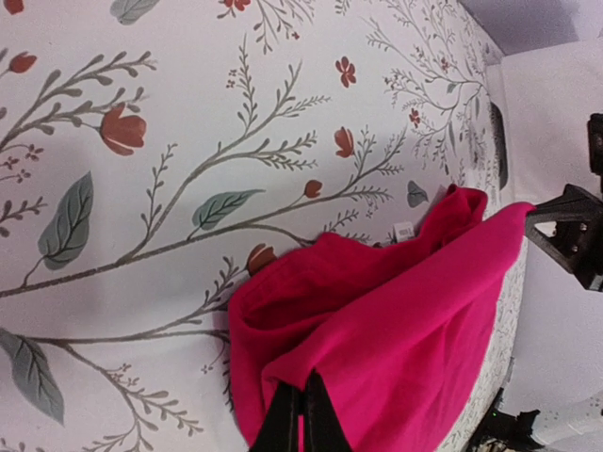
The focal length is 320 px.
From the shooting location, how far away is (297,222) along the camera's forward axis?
0.465 feet

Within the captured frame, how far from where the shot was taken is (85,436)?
0.081 m

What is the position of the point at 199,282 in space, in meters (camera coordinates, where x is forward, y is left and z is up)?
(0.113, 0.037, -0.022)

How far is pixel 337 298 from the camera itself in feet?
0.483

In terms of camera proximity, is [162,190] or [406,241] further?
[406,241]

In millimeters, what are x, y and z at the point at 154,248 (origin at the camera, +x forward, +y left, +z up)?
(101, 49, -9)

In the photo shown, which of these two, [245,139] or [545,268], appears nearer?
[245,139]

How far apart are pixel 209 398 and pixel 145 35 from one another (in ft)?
0.467

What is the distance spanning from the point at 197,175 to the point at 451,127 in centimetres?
22.9

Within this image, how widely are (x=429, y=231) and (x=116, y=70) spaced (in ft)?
0.667

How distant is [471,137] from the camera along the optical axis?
11.26 inches

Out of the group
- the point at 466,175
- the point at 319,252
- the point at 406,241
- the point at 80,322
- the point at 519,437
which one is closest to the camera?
the point at 80,322

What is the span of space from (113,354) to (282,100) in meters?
0.120

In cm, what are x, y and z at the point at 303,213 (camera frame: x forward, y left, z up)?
(14.4, -0.2, 0.4)

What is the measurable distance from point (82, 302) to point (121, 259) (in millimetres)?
20

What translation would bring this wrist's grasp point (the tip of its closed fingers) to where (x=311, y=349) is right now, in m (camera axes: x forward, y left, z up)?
(0.011, -0.004, 0.008)

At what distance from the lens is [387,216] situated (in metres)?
0.188

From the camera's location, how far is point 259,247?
130 mm

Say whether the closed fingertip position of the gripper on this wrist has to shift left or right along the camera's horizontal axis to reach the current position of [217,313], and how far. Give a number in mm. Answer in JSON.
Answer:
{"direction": "left", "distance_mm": 32}

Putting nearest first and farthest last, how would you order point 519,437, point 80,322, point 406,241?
point 80,322, point 406,241, point 519,437

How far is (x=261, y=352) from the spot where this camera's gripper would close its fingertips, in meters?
0.027

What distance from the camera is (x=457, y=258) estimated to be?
16.0 cm

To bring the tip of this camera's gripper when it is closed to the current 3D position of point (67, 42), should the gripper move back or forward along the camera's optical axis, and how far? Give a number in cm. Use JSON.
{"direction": "back", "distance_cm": 2.0}

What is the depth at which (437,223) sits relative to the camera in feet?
0.715

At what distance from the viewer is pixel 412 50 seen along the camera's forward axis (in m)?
0.204

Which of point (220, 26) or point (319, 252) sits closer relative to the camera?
point (220, 26)
